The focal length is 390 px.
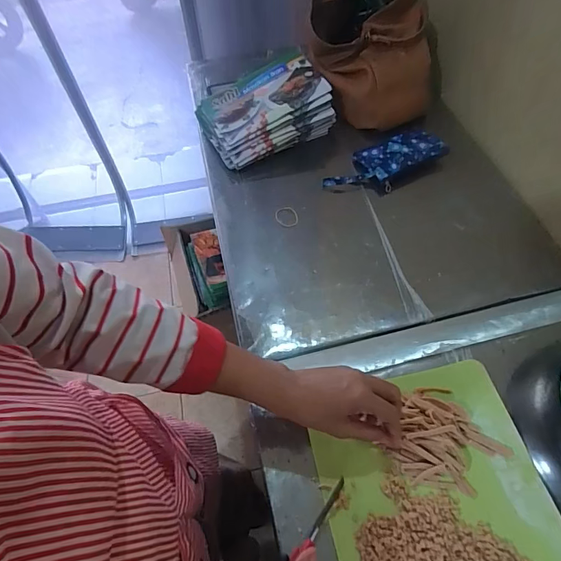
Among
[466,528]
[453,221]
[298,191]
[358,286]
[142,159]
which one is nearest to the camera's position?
[466,528]

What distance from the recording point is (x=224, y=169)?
0.872 meters

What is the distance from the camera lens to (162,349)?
1.169 ft

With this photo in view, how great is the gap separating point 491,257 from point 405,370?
0.327 metres

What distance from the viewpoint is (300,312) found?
65.9cm

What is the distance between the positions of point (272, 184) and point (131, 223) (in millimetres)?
1004

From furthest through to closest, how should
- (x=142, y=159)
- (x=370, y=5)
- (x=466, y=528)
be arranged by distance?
1. (x=142, y=159)
2. (x=370, y=5)
3. (x=466, y=528)

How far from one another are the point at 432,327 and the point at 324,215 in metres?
0.321

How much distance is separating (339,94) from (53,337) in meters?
0.816

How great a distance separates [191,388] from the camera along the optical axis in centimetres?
38.1

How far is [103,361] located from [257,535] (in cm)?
96.2

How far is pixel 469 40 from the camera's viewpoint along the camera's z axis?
1157 millimetres

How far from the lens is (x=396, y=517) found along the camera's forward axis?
43.1cm

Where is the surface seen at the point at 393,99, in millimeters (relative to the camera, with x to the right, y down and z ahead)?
(247, -397, 847)

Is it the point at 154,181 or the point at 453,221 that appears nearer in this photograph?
the point at 453,221

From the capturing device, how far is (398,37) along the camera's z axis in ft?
2.852

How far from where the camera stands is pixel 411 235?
75.8cm

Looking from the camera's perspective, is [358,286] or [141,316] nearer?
[141,316]

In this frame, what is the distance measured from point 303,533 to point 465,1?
134.2cm

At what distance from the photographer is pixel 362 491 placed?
1.475 ft

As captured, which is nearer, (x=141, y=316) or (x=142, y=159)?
(x=141, y=316)

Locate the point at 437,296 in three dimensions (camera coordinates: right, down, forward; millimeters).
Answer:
(278, 28, 690)

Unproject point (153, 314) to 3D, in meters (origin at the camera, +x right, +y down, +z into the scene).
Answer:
(-0.115, 0.030, 0.357)
